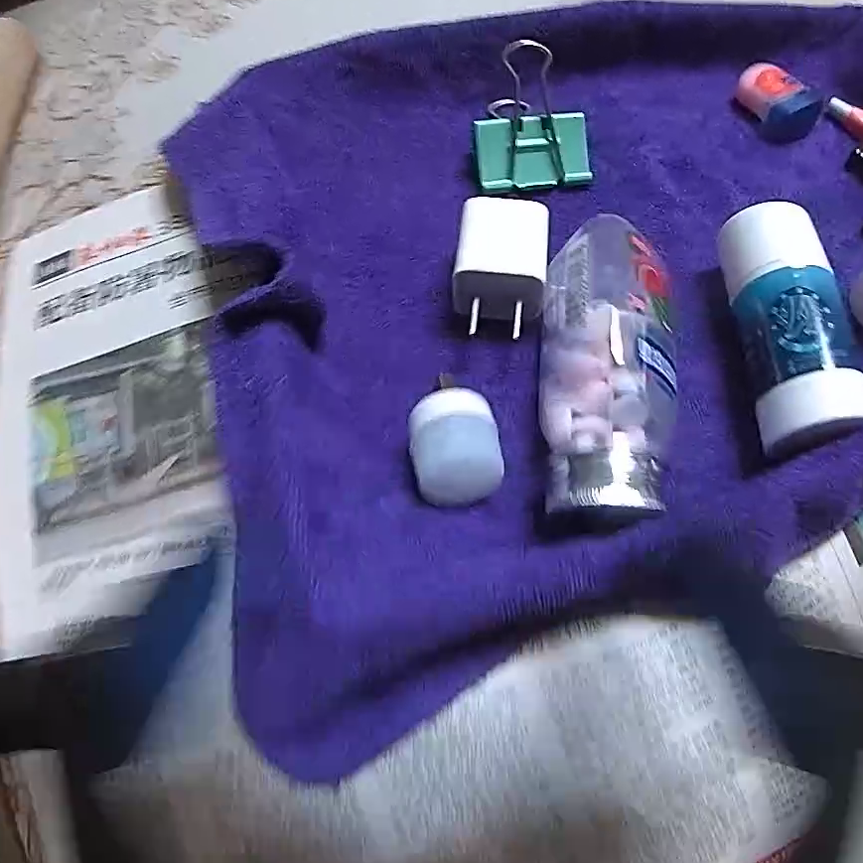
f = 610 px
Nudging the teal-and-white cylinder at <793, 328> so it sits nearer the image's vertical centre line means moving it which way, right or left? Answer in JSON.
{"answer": "left"}
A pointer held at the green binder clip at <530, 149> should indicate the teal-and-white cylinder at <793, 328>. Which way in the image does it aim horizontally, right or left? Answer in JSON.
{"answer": "right"}
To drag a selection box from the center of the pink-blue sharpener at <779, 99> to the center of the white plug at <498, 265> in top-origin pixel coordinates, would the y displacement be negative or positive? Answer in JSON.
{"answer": "positive"}
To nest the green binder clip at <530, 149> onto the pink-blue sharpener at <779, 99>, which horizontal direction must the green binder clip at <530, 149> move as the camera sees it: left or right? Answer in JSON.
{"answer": "right"}
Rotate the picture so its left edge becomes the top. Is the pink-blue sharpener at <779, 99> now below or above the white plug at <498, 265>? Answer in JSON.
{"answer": "below"}
